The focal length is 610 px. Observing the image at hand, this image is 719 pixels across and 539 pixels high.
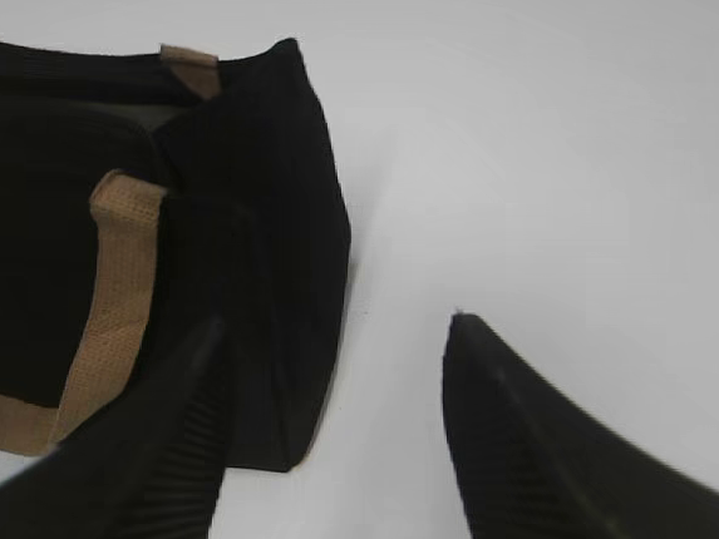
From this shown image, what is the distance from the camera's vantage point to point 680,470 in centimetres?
33.4

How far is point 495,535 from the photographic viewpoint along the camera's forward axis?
94mm

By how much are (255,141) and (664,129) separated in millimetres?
373

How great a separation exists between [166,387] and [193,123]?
15.4cm

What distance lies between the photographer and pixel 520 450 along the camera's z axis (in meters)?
0.08

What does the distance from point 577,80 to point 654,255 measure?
0.592ft

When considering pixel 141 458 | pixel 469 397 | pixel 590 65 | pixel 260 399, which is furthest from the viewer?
pixel 590 65

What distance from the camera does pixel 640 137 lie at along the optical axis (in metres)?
0.48

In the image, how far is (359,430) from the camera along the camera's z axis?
1.132 feet

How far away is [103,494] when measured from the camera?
0.217 feet

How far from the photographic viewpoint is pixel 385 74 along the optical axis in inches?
20.95

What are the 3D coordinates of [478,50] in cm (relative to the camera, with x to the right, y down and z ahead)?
(10.6, -19.6, 54.5)

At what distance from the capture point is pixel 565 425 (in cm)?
8.3

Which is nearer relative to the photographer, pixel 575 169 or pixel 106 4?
pixel 575 169

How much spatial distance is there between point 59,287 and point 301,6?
43.1 centimetres

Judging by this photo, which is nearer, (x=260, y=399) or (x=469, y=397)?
(x=469, y=397)

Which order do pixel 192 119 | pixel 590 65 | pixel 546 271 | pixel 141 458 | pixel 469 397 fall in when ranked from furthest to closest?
pixel 590 65, pixel 546 271, pixel 192 119, pixel 469 397, pixel 141 458

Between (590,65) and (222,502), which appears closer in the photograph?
(222,502)

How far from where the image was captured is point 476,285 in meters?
0.40

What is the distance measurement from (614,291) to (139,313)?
0.29 metres

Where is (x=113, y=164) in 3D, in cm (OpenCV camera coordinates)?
(-9.2, -3.9, 22.8)

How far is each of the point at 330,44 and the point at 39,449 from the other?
0.41 m

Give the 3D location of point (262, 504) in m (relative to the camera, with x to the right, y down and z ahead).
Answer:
(-0.050, 0.120, 0.322)
